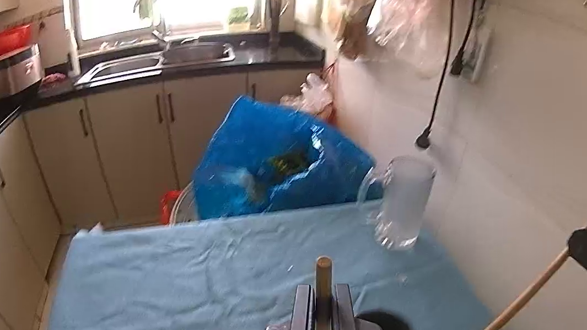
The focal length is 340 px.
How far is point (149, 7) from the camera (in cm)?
127.9
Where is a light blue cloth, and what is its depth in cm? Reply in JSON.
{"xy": [147, 304], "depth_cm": 45.4}
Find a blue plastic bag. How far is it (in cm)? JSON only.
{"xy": [263, 142], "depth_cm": 85.9}
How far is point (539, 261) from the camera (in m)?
0.505
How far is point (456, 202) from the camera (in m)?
0.722
